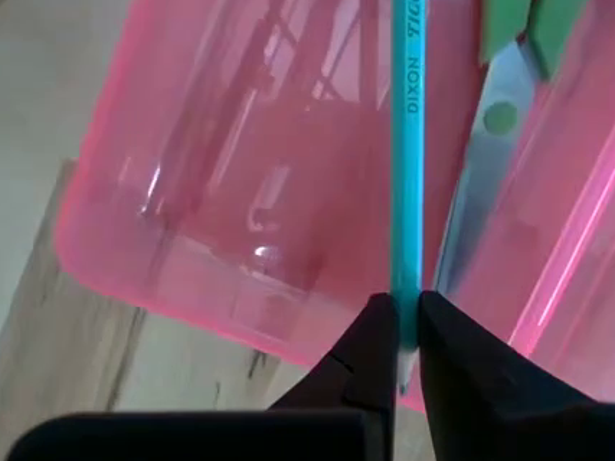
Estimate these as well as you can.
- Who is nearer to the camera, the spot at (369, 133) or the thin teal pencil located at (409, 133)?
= thin teal pencil located at (409, 133)
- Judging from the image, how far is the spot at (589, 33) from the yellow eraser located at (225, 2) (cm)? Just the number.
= not in frame
